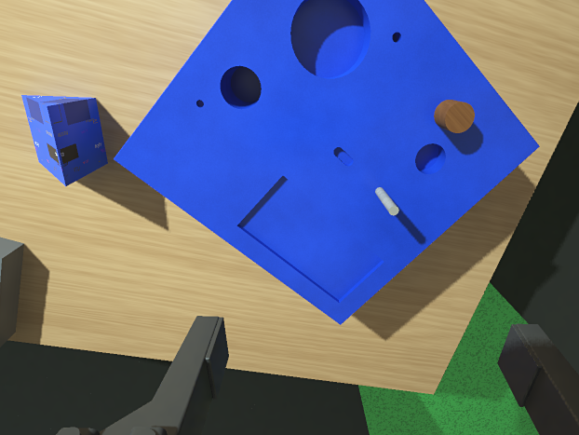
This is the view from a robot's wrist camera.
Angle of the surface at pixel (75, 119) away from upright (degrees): 0
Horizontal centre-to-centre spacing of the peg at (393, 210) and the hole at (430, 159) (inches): 1.7
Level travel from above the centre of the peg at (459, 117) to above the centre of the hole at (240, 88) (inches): 5.5
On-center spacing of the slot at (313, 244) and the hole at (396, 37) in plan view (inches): 6.0
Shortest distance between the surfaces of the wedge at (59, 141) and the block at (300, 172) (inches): 1.5
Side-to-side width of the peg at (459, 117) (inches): 0.7
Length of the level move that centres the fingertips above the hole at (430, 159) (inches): 3.2
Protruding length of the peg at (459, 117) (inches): 0.8
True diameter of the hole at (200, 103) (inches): 0.2
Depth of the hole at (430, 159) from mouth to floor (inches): 0.5
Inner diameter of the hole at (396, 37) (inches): 0.2
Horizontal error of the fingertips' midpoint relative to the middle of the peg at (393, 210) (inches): 1.8
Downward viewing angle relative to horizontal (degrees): 68
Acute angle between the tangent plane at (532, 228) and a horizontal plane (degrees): 90
